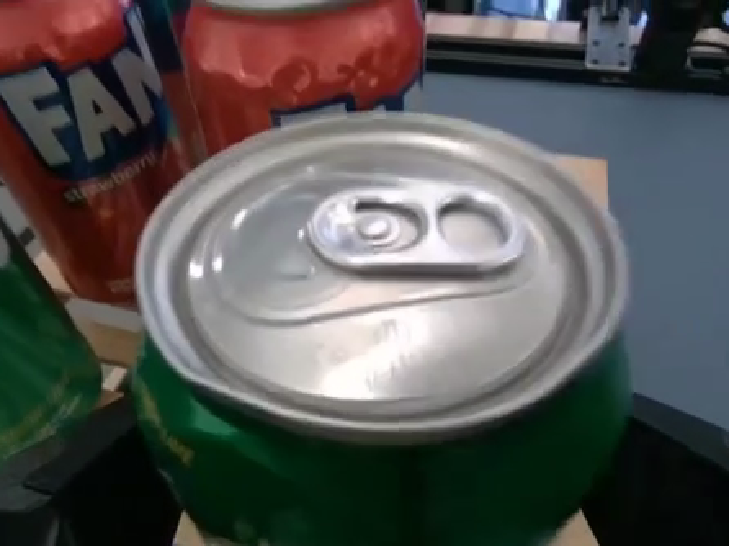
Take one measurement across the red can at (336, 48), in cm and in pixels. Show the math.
Real size ≈ 6.3 cm
Endpoints: (189, 81), (424, 29)
Size in the image = sqrt((424 - 189)^2 + (81 - 29)^2) = 241 px
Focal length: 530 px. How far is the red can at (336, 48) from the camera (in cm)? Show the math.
Distance = focal length * real size / size in the image = 530 * 6.3 / 241 = 13.9 cm
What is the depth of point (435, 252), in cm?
6.6
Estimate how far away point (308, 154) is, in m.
0.081
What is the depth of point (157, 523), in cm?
8.4
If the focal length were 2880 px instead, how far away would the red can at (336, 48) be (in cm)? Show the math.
Distance = focal length * real size / size in the image = 2880 * 6.3 / 241 = 75.3 cm
